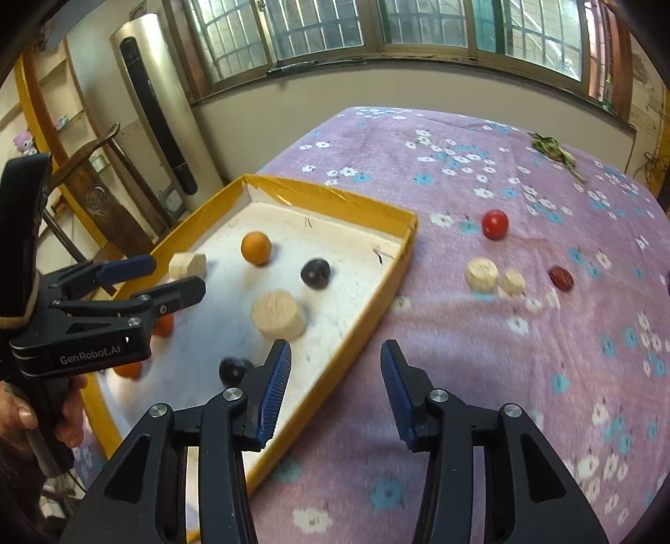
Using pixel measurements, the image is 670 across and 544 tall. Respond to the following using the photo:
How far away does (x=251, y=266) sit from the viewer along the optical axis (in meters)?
0.25

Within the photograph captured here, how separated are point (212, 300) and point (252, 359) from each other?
8.1 cm

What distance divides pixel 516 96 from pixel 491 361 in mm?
1220

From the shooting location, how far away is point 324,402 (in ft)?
0.54

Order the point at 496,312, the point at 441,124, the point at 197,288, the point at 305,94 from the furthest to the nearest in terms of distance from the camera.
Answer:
the point at 305,94 → the point at 441,124 → the point at 496,312 → the point at 197,288

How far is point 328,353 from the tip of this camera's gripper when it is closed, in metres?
0.06

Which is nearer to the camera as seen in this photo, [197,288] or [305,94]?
[197,288]

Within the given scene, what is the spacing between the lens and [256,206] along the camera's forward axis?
1.043ft

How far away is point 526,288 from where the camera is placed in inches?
7.18

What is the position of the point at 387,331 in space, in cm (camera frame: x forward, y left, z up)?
(18.9, -4.1, -4.0)

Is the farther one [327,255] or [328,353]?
[327,255]

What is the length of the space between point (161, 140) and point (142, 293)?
178.2 cm

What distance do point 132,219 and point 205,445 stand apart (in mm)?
969

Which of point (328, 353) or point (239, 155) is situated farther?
point (239, 155)

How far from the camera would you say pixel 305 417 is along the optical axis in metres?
0.14

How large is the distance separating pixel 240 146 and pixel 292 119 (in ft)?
1.70

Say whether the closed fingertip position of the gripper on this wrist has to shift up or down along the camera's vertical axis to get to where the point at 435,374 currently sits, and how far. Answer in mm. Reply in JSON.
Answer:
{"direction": "down", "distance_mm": 30}

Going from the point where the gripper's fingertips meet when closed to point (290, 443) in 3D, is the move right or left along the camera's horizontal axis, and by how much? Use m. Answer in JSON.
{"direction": "left", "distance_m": 0.027}

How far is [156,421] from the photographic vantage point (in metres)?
0.06

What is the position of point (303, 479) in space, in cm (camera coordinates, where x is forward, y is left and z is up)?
(13.0, 1.9, -13.1)

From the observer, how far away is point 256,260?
243 mm

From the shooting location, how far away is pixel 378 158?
36.4cm

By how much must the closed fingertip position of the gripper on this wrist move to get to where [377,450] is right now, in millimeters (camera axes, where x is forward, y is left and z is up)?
(8, -27, -73)

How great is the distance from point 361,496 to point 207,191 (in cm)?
200.1

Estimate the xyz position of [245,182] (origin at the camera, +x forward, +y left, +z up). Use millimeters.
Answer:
(303, 113, 125)

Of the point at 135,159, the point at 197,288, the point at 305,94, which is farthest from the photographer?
the point at 135,159

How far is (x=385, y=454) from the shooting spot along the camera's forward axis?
134 millimetres
